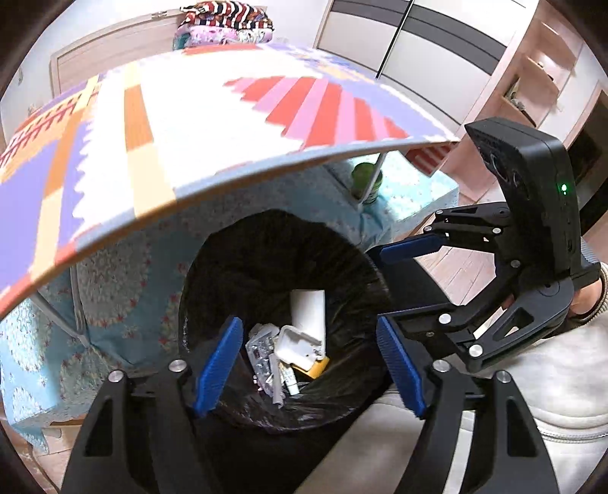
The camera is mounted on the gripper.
Question: Can you tell how far point (x=155, y=204) is from the camera?
Answer: Approx. 0.108 metres.

Question: distance camera point (x=482, y=107)
Answer: Approx. 0.979 metres.

Question: What depth would a depth sensor at the camera report for point (x=203, y=322)?
Answer: Approx. 0.200 metres.

